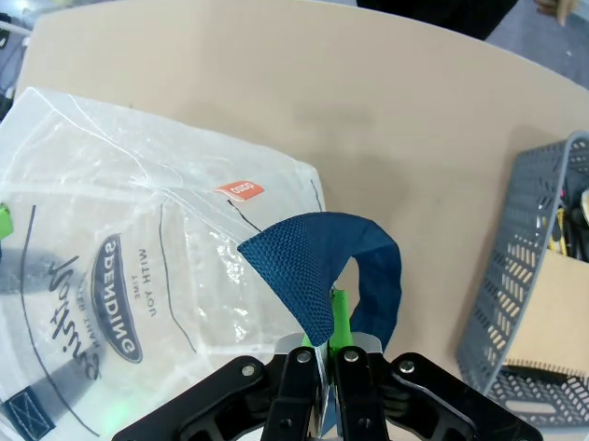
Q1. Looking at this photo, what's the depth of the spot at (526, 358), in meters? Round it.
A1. 0.35 m

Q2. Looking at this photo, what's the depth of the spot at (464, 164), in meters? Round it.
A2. 0.36 m

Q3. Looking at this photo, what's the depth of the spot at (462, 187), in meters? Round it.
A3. 0.36 m

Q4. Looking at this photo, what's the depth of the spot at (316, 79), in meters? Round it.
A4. 0.39 m

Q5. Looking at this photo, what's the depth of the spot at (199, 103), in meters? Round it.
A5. 0.43 m

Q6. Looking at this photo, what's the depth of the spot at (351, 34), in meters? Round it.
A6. 0.38 m

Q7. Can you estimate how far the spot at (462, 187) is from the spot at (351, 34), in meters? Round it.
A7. 0.23 m

